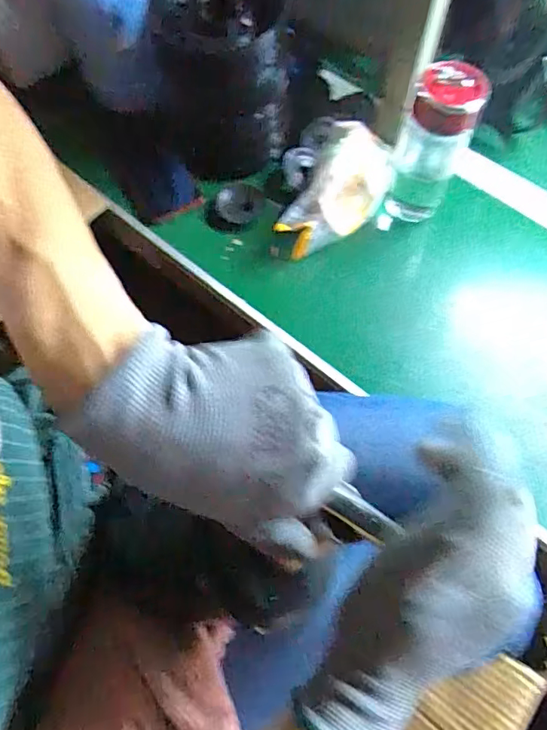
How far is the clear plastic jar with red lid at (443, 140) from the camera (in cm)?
57.8
